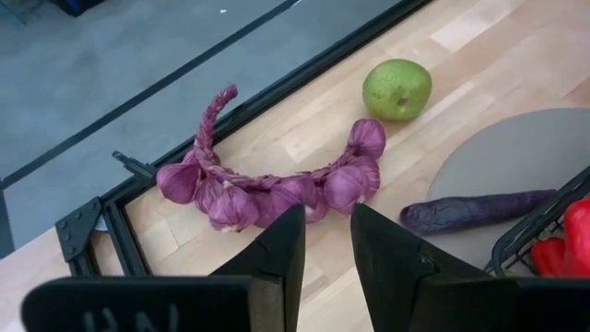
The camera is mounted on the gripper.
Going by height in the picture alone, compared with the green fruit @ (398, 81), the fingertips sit lower.
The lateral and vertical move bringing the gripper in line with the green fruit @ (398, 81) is 10.6 cm to the right and 3.3 cm up.
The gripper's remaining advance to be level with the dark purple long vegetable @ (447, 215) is 17.1 cm.
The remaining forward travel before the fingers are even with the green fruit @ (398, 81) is 26.2 cm.
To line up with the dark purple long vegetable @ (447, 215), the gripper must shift right.
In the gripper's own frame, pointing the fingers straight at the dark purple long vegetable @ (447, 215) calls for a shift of 14.2 cm to the right and 9.2 cm down.
